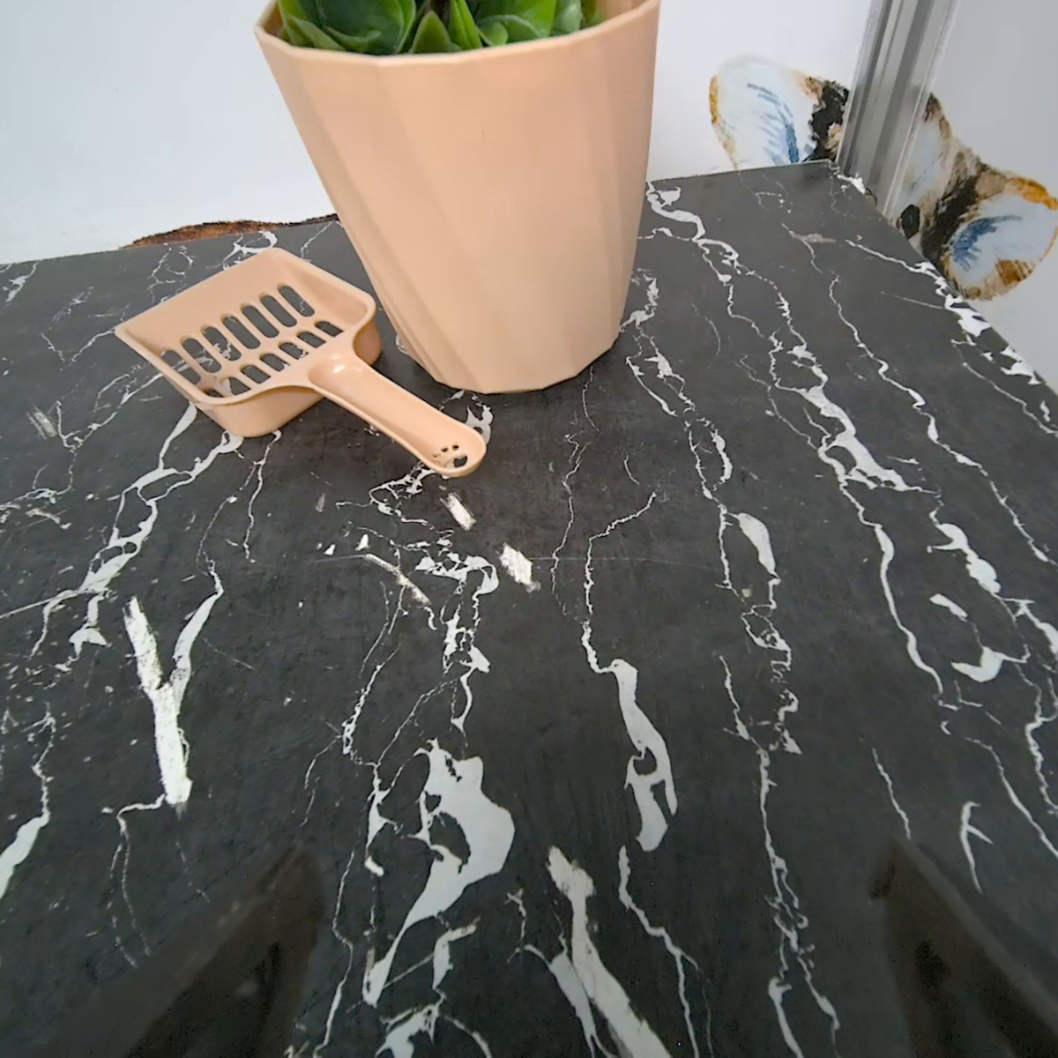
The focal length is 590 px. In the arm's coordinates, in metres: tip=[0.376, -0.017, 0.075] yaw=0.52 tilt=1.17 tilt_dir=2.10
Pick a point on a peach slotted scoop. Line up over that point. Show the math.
Peach slotted scoop: pixel (255, 356)
Where the gripper would land: (614, 943)
Gap right in the picture: about -0.166 m
Gap up in the picture: about 0.217 m
Picture right, in the arm's axes = (cos(yaw), sin(yaw)) = (cos(0.52), sin(0.52)) = (0.868, 0.497)
Picture up, in the arm's axes = (-sin(yaw), cos(yaw)) = (-0.497, 0.868)
Move = gap right * picture right + gap up * picture up = -0.166 * (0.868, 0.497) + 0.217 * (-0.497, 0.868) = (-0.252, 0.106) m
Target = tip + move = (0.376, -0.017) + (-0.252, 0.106) = (0.124, 0.089) m
Length of the move = sqrt((-0.252)^2 + 0.106^2) = 0.273 m
Lined up before the move (within 0.02 m)? 0.273 >= 0.02, so no
